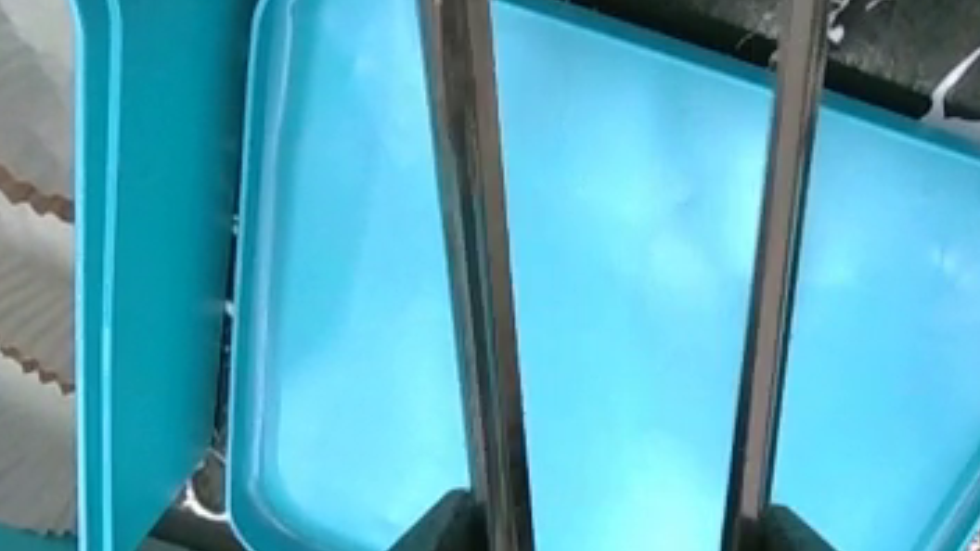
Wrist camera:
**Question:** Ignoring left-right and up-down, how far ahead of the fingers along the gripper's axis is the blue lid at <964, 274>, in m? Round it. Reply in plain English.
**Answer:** Ignoring sideways offset, the blue lid at <964, 274> is ahead of the fingertips along the gripper's axis by 0.09 m.

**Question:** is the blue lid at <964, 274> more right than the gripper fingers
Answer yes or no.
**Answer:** yes

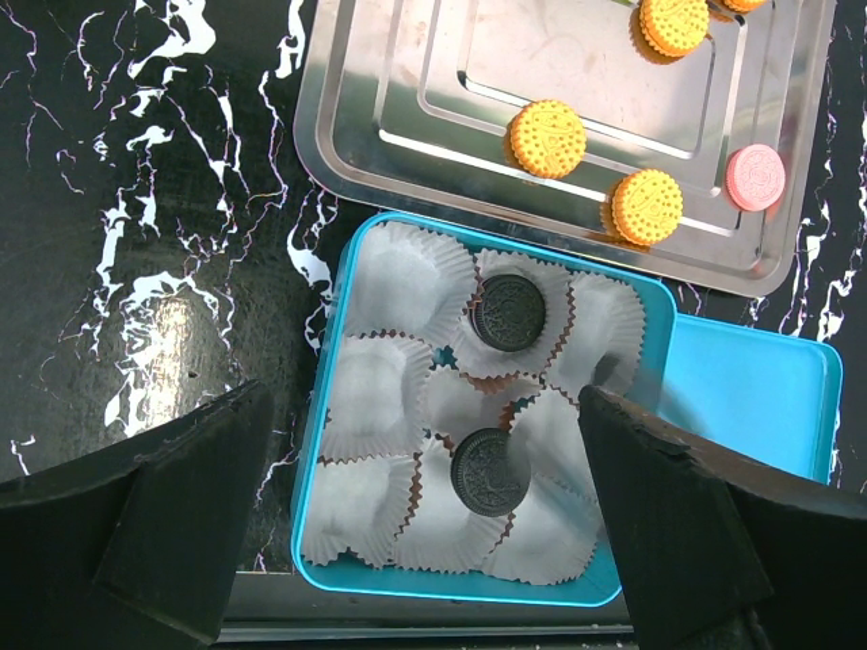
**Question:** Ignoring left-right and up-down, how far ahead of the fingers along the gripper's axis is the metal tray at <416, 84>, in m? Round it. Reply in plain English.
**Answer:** Ignoring sideways offset, the metal tray at <416, 84> is ahead of the fingertips along the gripper's axis by 0.23 m.

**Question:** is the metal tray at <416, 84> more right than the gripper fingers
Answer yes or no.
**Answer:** no

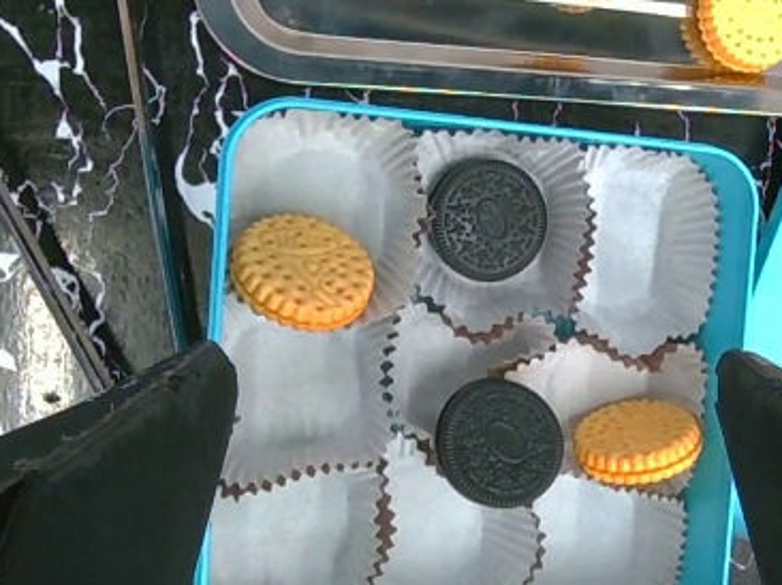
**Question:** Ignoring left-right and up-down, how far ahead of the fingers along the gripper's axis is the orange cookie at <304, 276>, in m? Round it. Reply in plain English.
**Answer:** Ignoring sideways offset, the orange cookie at <304, 276> is ahead of the fingertips along the gripper's axis by 0.09 m.

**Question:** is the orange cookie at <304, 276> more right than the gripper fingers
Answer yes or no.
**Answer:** no

